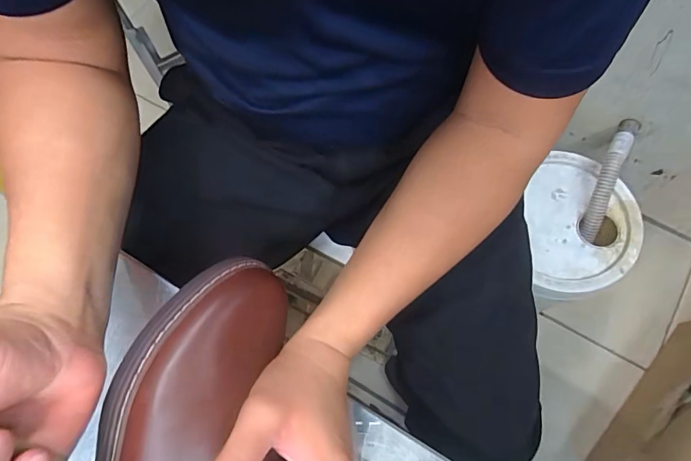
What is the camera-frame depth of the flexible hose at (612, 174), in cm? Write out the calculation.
Edges: (630, 119), (584, 241)
Actual size parallel to the image plane ≈ 24.9 cm
Size in the image = √((630 − 584)² + (241 − 119)²) = 130 px
Focal length ≈ 420 px
Distance from the camera = focal length × actual size ÷ size in the image = 420 × 24.9 ÷ 130 = 80.4 cm
